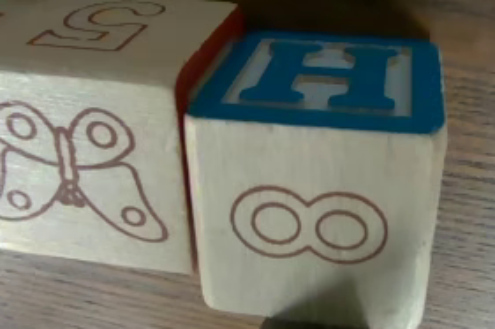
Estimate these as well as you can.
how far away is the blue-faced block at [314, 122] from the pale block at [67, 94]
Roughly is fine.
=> 29 mm
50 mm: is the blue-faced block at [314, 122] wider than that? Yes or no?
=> no
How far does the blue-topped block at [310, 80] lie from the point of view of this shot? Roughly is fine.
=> 73 mm
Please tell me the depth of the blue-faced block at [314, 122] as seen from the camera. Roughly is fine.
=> 64 mm
